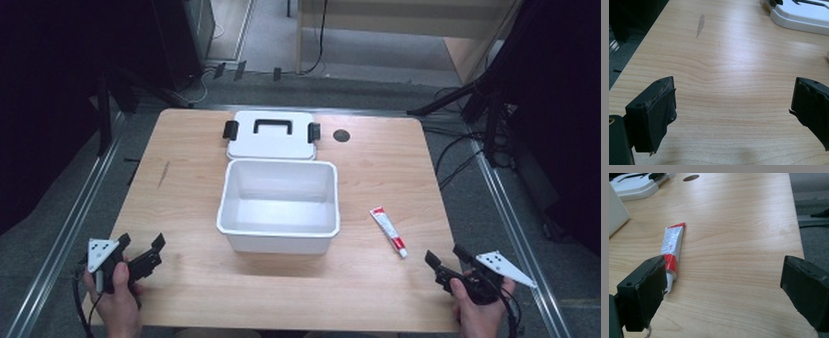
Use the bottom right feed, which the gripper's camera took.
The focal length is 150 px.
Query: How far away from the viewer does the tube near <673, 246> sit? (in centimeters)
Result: The distance from the camera to the tube near <673, 246> is 18.1 cm.
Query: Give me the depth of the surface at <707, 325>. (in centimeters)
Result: The surface at <707, 325> has a depth from the camera of 12.2 cm.
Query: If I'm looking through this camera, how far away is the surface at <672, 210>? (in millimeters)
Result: The estimated depth of the surface at <672, 210> from the camera is 294 mm.
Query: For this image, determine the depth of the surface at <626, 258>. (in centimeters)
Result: Measured from the camera, the surface at <626, 258> is 20.9 cm away.
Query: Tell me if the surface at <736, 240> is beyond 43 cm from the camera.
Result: no
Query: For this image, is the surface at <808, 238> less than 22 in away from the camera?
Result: no
